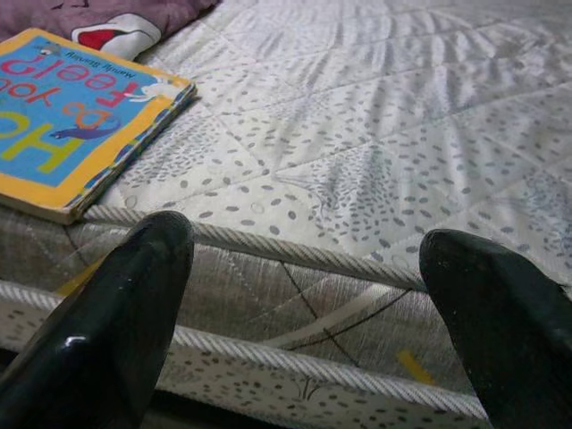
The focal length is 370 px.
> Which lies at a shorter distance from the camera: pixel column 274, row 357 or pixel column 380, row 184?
pixel column 274, row 357
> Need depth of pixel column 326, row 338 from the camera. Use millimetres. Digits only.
217
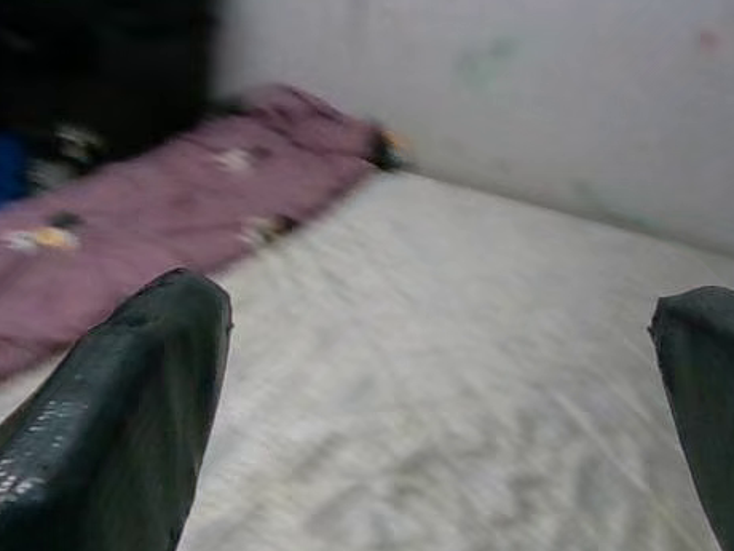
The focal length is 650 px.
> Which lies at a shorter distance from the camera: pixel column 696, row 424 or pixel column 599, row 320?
pixel column 696, row 424
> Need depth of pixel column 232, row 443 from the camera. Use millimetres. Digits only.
679
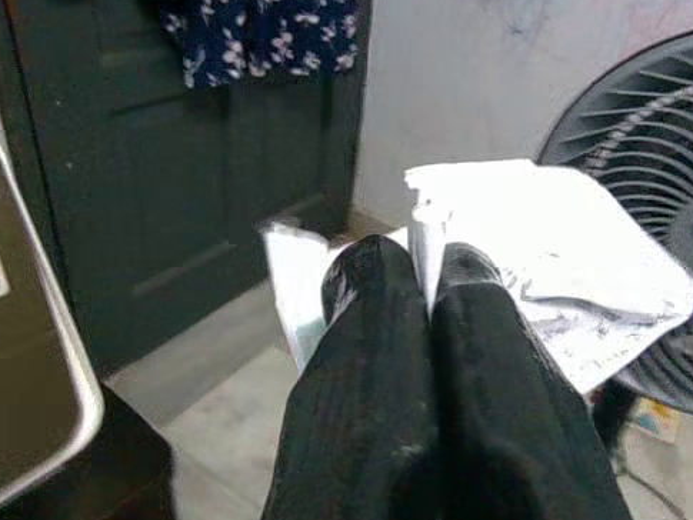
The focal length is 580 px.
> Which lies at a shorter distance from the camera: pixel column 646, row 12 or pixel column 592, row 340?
pixel column 592, row 340
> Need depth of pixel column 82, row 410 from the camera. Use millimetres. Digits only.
374
